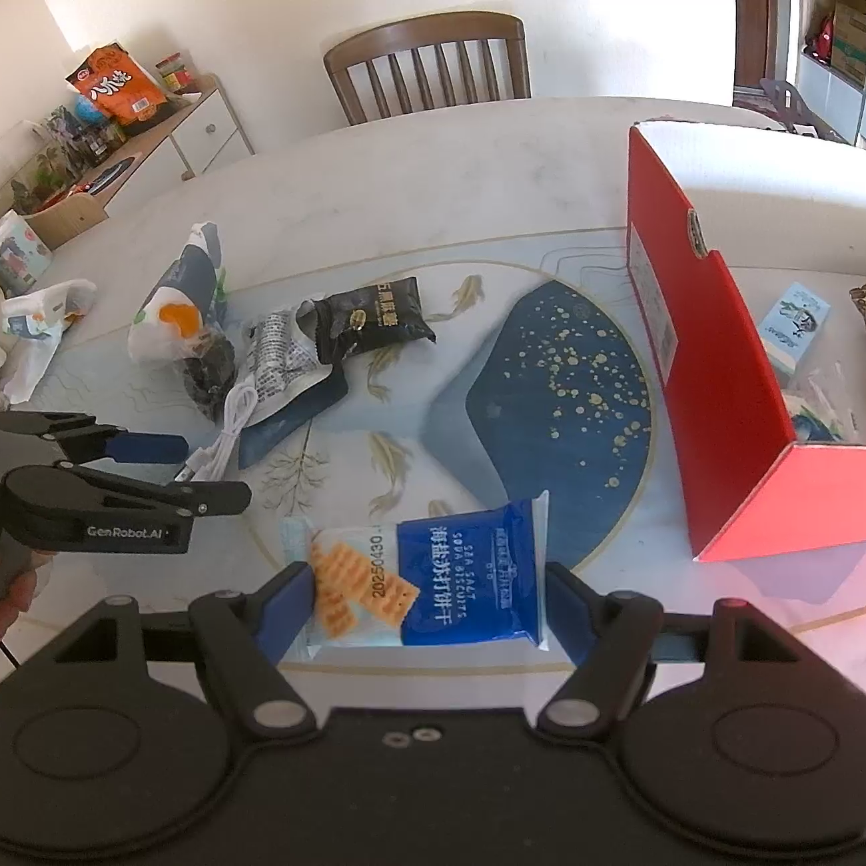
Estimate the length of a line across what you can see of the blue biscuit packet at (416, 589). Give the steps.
Actual size ≈ 3.6 cm
Endpoints: (414, 520), (419, 644)
Size in pixels = √((419 - 414)² + (644 - 520)²) = 124 px
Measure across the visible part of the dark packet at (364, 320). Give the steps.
Actual size ≈ 6.6 cm
Endpoints: (316, 331), (421, 309)
Size in pixels = √((421 - 316)² + (331 - 309)²) = 107 px
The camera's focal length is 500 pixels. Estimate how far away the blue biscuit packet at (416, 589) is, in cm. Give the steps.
Depth = focal length · actual size / size in pixels = 500 · 3.6 / 124 = 14.5 cm
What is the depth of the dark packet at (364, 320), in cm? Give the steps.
Depth = focal length · actual size / size in pixels = 500 · 6.6 / 107 = 30.8 cm
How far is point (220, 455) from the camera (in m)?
0.281
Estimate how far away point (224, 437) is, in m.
0.286
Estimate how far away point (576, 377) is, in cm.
26.8
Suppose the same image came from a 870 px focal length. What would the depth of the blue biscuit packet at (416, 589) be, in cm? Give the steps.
Depth = focal length · actual size / size in pixels = 870 · 3.6 / 124 = 25.3 cm
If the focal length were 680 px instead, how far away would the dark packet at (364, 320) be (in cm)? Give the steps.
Depth = focal length · actual size / size in pixels = 680 · 6.6 / 107 = 41.9 cm
